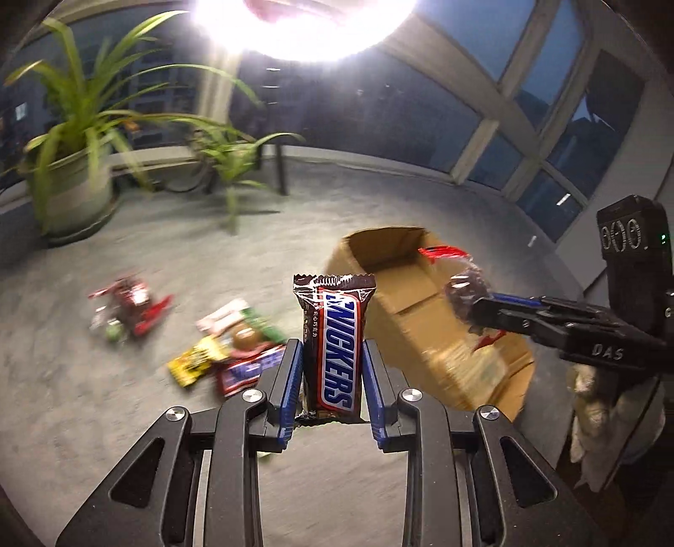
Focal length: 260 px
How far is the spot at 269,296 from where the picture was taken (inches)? About 10.6 in.
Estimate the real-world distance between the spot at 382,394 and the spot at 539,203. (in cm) About 170.6 cm.
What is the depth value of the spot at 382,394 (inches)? About 3.2 in.
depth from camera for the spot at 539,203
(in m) About 1.141 m.
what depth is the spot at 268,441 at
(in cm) About 6.7 cm.
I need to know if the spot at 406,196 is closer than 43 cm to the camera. No.
